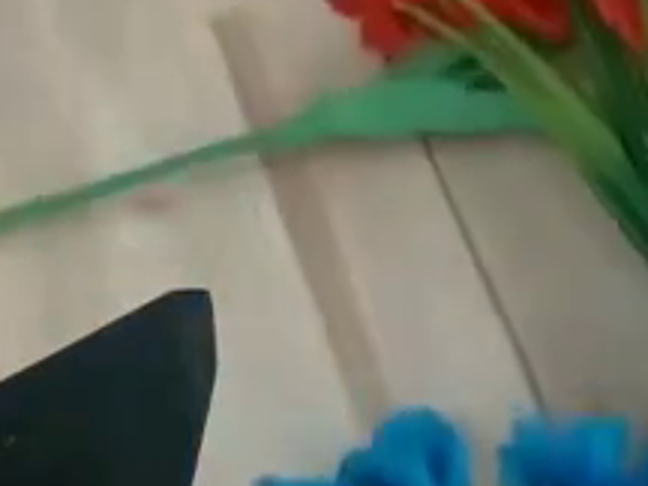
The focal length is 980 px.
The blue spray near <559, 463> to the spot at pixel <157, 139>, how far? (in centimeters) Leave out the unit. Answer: 14.8
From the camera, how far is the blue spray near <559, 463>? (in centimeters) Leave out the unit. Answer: 21.5
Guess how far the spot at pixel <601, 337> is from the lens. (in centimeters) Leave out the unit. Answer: 24.8
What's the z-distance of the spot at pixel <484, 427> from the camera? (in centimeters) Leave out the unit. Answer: 25.0
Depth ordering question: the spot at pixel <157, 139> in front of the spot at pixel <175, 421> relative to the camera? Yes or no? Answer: no
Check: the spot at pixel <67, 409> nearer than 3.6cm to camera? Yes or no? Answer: no
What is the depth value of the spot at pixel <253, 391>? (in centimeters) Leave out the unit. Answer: 26.6
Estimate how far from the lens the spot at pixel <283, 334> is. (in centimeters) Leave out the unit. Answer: 26.8
